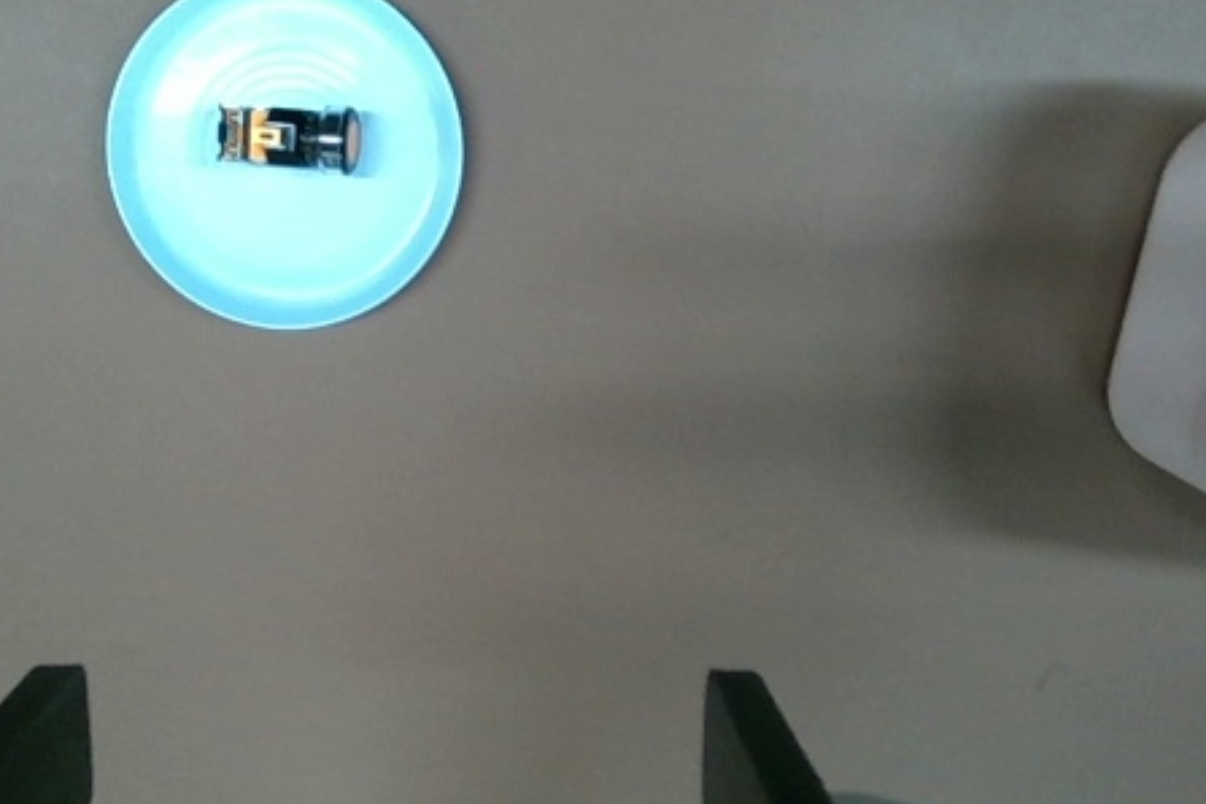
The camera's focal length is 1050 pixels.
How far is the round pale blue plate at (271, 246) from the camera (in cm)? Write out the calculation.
Real span ~ 18.5 cm
Opposite edges: (109, 148), (462, 148)
Apparent span = 462 - 109 = 353 px
Distance from the camera = focal length * real span / apparent span = 1050 * 18.5 / 353 = 55.0 cm
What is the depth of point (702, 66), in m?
0.549
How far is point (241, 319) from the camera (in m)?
0.562
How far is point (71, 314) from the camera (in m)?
0.578
